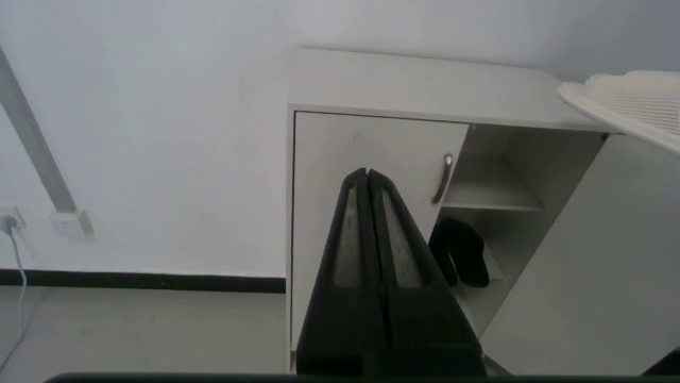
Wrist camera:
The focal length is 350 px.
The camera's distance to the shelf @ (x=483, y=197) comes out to 651 millimeters.
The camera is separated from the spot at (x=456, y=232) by 844 millimeters.
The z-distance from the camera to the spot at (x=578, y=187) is 563 millimeters.
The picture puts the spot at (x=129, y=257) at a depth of 945 millimeters.
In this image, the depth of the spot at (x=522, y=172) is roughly 732 millimeters.
